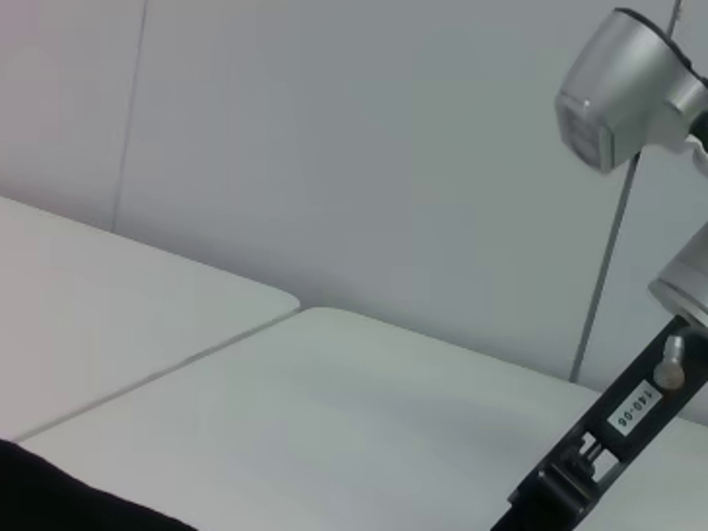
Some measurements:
**Question:** Quick one: depth of the grey wall @ column 374, row 24 in cm? Return JSON.
**Answer:** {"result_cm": 85.6}

**Question:** From the camera's point of view, which is nearer: point column 41, row 354 or point column 516, row 374? Return JSON.
**Answer:** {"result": "point column 41, row 354"}

**Question:** Compute the depth of point column 504, row 119 in camera coordinates. Report lengths in cm. Return JSON.
**Answer:** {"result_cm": 83.3}

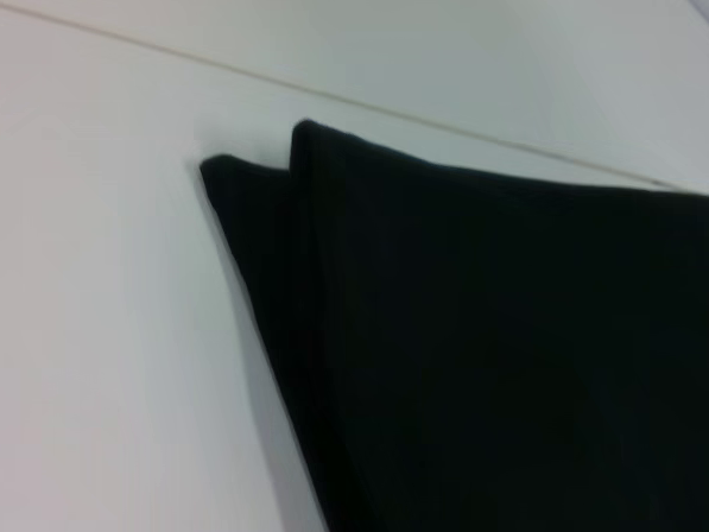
**Question:** Quick one: depth of the black shirt @ column 513, row 358 in cm? Return JSON.
**Answer:** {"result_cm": 30.0}

**Question:** From the camera's point of view, which is nearer: point column 36, row 499 or point column 406, row 25? Return JSON.
**Answer:** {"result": "point column 36, row 499"}

**Question:** Compute the depth of point column 46, row 498 in camera coordinates. Report lengths in cm. Return JSON.
**Answer:** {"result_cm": 18.3}

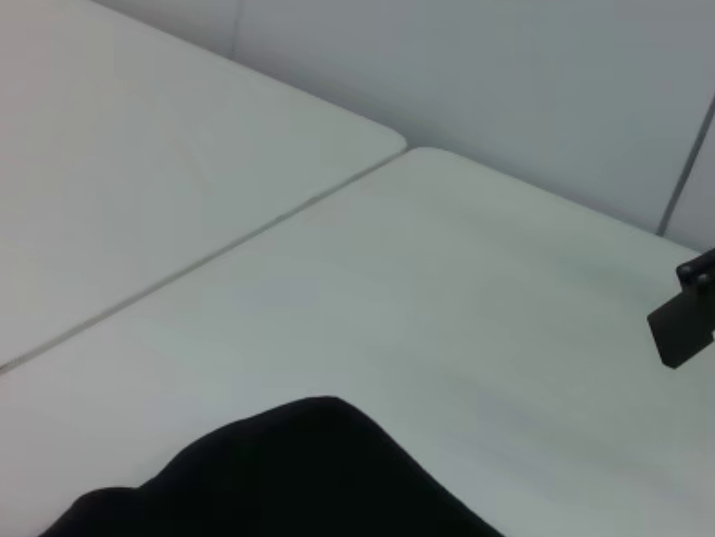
**Question:** Quick one: depth of point column 171, row 159 in cm? Return JSON.
**Answer:** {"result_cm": 74.1}

**Question:** From the camera's point of view, which is nearer: point column 342, row 37 or point column 317, row 396? Return JSON.
**Answer:** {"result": "point column 317, row 396"}

**Question:** Compute the depth of point column 638, row 146 in camera coordinates. Report lengths in cm. Return JSON.
**Answer:** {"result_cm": 84.4}

